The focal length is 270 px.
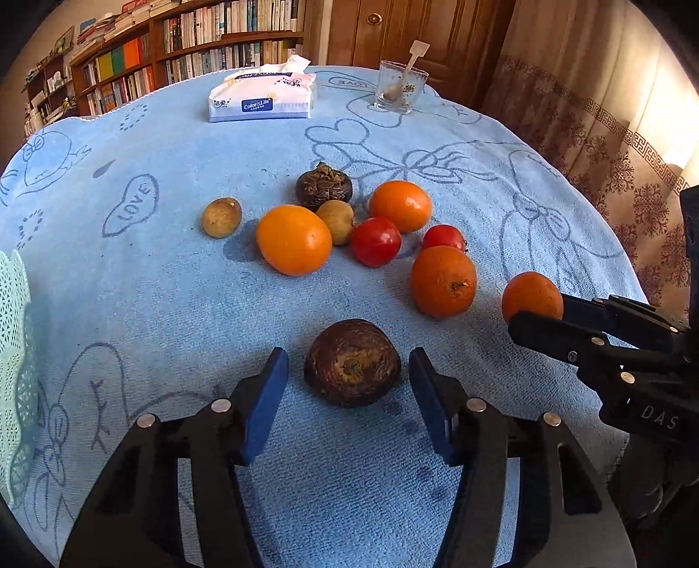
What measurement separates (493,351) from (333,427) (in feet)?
0.33

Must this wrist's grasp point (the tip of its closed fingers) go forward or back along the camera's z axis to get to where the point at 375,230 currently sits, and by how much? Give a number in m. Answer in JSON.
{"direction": "forward", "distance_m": 0.019}

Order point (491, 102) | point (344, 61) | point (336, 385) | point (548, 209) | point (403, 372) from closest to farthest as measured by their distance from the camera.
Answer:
1. point (336, 385)
2. point (403, 372)
3. point (548, 209)
4. point (491, 102)
5. point (344, 61)

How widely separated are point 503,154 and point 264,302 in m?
0.34

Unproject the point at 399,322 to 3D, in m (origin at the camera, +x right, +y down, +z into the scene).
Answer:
(0.029, 0.019, 0.143)

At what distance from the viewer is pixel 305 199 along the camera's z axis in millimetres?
171

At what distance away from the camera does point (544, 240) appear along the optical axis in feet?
0.68

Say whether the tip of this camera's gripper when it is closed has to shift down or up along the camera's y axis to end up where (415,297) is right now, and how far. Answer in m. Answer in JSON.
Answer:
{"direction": "up", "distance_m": 0.029}

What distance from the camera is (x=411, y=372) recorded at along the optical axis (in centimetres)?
11.2

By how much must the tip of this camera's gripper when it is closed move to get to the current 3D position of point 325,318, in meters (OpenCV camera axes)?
(-0.011, -0.018, 0.009)

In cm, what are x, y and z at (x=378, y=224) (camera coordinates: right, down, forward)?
(1.8, -3.5, 15.1)

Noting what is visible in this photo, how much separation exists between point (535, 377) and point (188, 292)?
0.21 m

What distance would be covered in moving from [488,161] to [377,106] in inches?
6.86

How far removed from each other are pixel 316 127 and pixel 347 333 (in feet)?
0.80

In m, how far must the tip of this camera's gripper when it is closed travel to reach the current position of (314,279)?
0.05

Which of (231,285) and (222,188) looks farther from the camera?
(222,188)

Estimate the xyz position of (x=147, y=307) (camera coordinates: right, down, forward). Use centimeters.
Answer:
(-11.7, 1.2, 12.6)

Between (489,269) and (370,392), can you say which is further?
(489,269)

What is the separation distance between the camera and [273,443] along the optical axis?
9.9cm

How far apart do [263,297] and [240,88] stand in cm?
26.6

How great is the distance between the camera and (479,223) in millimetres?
203

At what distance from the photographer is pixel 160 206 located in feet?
0.56

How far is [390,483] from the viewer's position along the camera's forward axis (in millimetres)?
92

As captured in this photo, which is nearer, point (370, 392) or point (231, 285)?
point (370, 392)

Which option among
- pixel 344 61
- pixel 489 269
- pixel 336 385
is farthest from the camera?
pixel 344 61

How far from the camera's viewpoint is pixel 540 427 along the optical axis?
0.191 ft

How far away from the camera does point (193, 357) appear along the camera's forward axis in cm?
11.7
